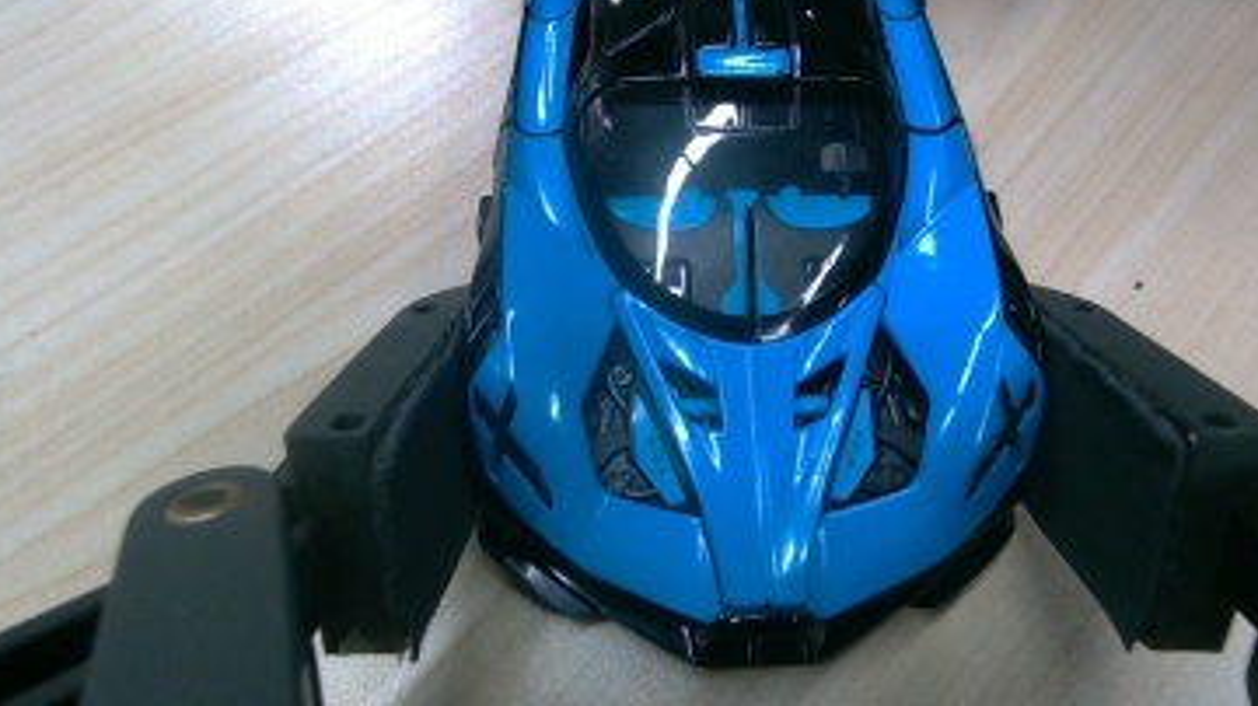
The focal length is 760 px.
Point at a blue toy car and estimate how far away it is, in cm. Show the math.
Pixel: (756, 393)
Edges: (480, 265), (1015, 265)
Size in pixels = 1015 − 480 = 535 px
True size ≈ 5.9 cm
Distance from the camera = focal length × true size / size in pixels = 760 × 5.9 / 535 = 8.4 cm
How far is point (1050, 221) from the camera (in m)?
0.125
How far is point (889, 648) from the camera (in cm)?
9.4
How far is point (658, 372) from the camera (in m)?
0.078
